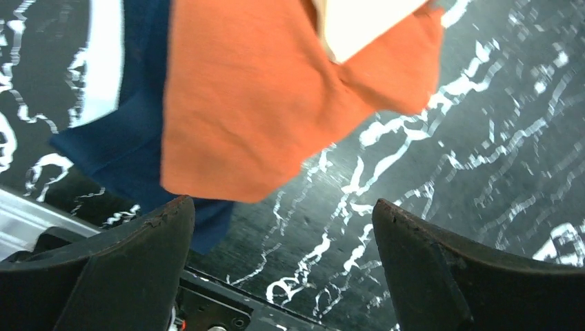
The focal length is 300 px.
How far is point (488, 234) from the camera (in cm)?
27.3
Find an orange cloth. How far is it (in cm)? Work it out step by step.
Pixel: (263, 101)
Edges: (165, 98), (425, 105)
Size in pixels = √((425 - 165)² + (105 - 98)²) = 260 px
Actual size ≈ 16.4 cm
Distance = focal length × actual size / size in pixels = 300 × 16.4 / 260 = 18.9 cm
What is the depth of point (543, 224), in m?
0.272
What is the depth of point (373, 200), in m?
0.252
